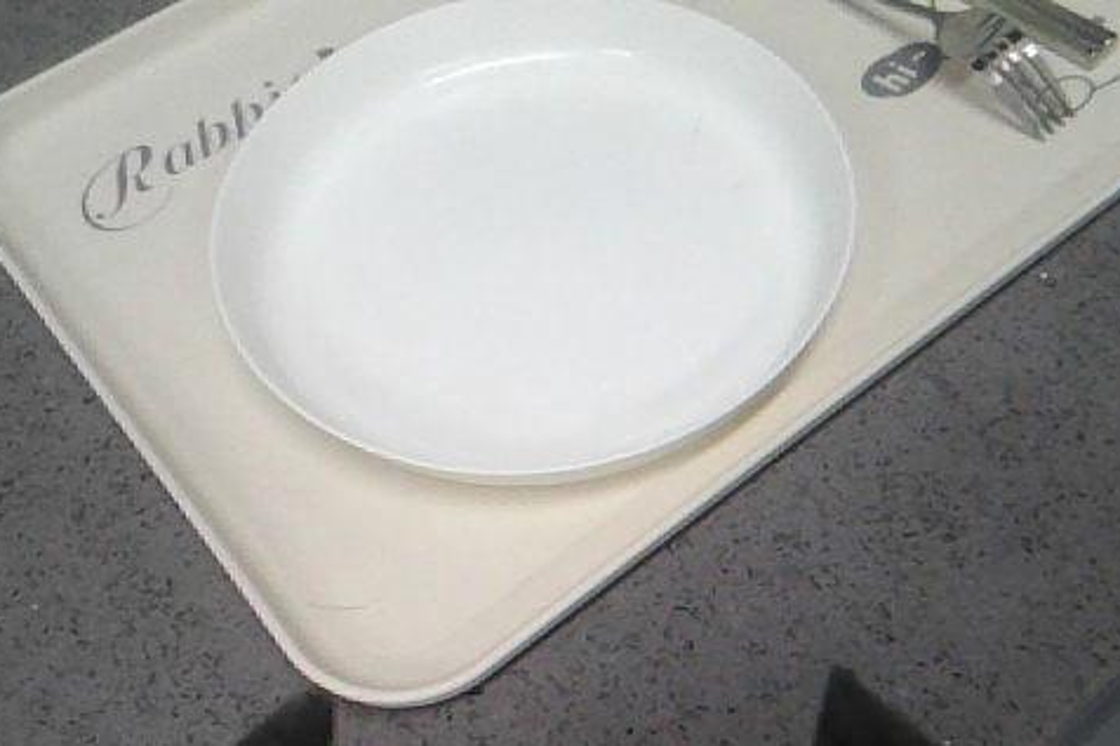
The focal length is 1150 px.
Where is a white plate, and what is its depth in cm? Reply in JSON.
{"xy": [528, 236], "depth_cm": 34.7}
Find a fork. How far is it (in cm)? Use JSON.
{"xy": [977, 36], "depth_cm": 37.6}
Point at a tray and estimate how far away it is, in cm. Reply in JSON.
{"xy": [396, 582], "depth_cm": 29.4}
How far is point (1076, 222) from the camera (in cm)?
33.4
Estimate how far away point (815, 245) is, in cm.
32.8
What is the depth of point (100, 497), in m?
0.315
